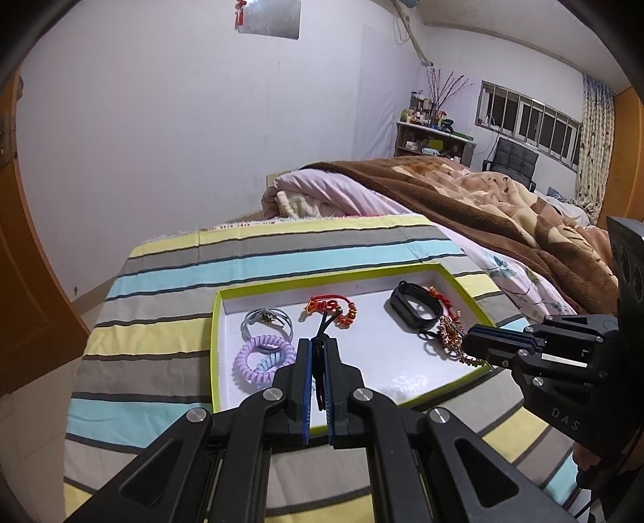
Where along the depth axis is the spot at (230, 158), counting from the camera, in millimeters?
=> 1119
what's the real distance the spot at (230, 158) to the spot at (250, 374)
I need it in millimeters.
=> 1246
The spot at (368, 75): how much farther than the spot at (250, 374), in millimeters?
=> 1224
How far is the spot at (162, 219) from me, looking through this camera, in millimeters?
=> 1018
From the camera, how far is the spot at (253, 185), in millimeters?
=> 1309
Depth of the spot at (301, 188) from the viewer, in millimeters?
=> 668
